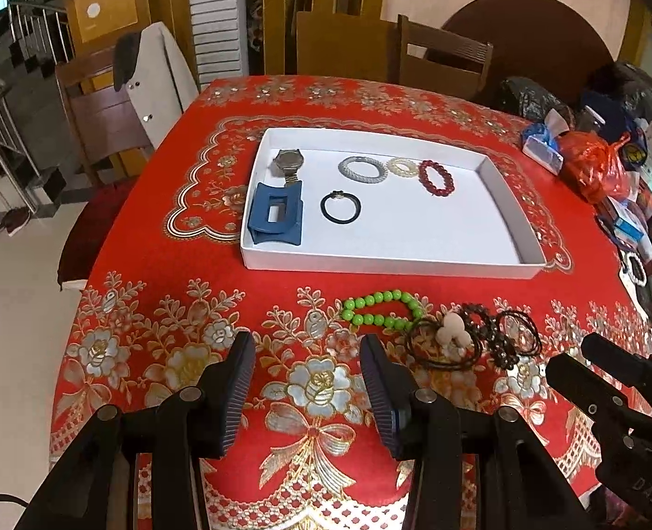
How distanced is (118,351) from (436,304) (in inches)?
11.90

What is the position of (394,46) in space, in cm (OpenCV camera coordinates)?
(25.7, -77.1, 78.5)

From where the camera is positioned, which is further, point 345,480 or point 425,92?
point 425,92

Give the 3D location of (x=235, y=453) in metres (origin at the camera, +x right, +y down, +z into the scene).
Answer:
(-0.065, 0.140, 0.174)

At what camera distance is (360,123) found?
44.9cm

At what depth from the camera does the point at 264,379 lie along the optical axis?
0.210 meters

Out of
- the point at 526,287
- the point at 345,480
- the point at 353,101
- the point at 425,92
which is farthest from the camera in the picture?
the point at 425,92

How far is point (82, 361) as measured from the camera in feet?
0.619

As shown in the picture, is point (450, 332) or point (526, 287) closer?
point (450, 332)

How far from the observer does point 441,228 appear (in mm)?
319

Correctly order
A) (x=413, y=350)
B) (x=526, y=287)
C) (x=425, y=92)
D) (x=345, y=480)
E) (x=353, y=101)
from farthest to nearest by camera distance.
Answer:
(x=425, y=92) > (x=353, y=101) > (x=526, y=287) > (x=413, y=350) > (x=345, y=480)

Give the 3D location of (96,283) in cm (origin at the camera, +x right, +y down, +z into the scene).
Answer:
(-24.4, 1.8, 23.6)

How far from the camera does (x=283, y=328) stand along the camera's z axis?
237mm

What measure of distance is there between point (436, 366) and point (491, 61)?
1165 millimetres

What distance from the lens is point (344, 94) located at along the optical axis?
52.1 cm

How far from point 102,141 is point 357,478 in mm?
1084

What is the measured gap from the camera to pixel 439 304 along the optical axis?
0.264 meters

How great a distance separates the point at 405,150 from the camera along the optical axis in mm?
384

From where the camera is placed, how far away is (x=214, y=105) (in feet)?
1.526

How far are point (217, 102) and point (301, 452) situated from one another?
0.576 m

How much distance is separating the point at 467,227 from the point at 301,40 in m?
0.928

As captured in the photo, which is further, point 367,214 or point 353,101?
point 353,101

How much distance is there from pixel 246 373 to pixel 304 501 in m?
0.147
